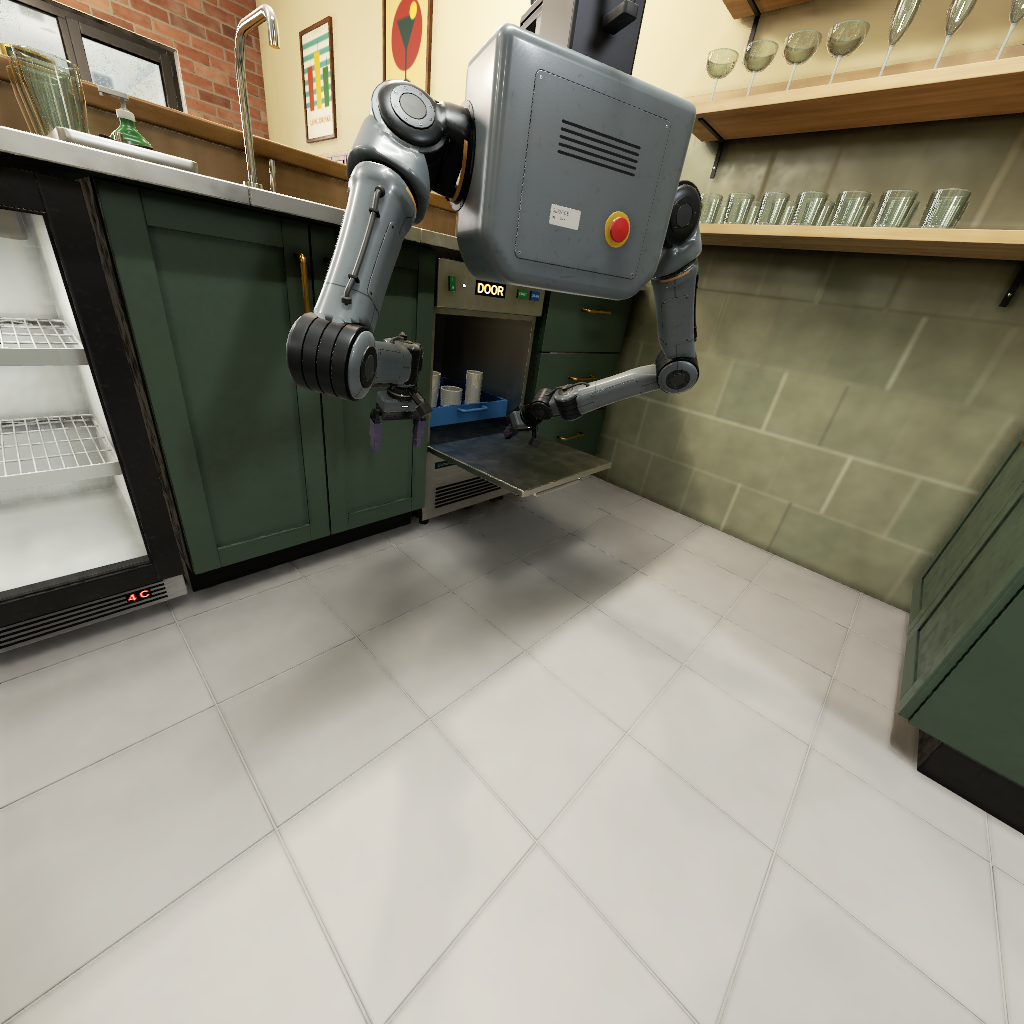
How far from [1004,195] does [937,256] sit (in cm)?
16.3

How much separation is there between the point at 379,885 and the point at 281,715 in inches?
14.77

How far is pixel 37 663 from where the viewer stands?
0.888m

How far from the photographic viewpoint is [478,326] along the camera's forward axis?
173.2 cm

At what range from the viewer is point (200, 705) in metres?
0.855

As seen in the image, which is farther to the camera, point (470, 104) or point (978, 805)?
point (978, 805)

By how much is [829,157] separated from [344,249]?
1.673 meters

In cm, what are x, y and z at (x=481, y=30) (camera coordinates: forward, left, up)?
(208.3, 14.9, 235.7)

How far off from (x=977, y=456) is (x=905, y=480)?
0.175 m

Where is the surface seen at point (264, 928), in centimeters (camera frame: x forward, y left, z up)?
(58.6, 34.1, -57.3)

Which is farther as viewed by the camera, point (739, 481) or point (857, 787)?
point (739, 481)

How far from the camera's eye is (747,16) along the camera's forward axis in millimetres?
1410

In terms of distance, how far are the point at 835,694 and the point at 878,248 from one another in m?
1.292

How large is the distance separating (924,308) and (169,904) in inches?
86.95

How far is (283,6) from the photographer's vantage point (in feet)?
10.240

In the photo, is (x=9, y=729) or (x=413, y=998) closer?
(x=413, y=998)

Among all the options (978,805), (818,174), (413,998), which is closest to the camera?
(413,998)

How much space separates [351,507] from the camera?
1283mm

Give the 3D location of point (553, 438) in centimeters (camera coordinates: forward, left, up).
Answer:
(188.8, -18.4, 32.6)

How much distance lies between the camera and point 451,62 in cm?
224.8

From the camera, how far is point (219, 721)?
0.831 m

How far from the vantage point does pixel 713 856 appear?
0.740 meters

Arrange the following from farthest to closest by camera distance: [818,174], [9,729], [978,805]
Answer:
[818,174] > [978,805] > [9,729]
